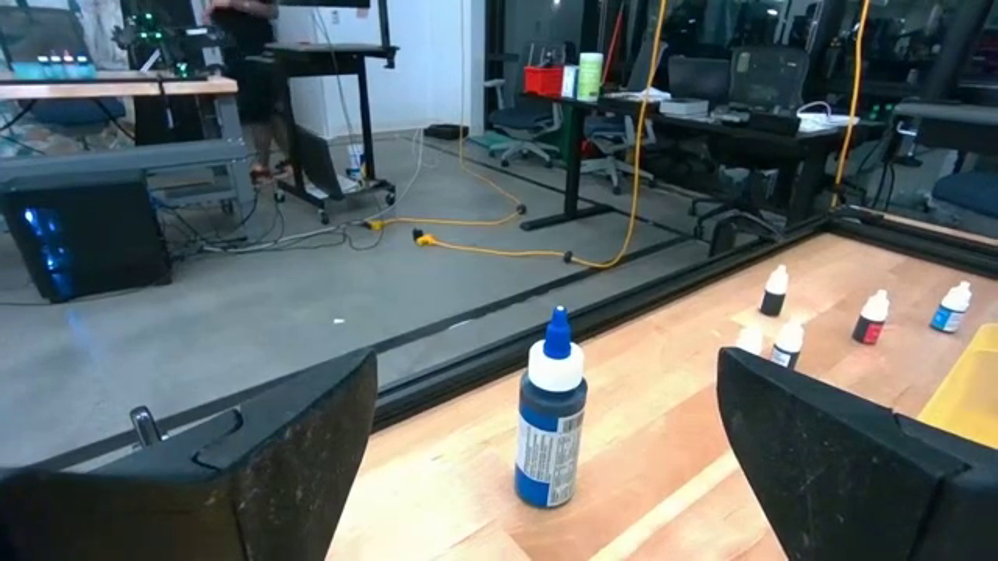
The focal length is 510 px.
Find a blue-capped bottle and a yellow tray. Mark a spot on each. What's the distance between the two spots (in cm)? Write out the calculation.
Blue-capped bottle: pixel (552, 384), depth ~ 24.4 cm
Yellow tray: pixel (964, 391), depth ~ 30.6 cm
Difference in the image plane ~ 25.9 cm
Depth difference = 30.6 - 24.4 = 6.2 cm
Straight-line distance = sqrt(difference in the image plane**2 + depth difference**2) = sqrt(25.9**2 + 6.2**2) = 26.6 cm
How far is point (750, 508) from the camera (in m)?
0.28
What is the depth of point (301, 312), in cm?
203.6
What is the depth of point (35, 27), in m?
1.82
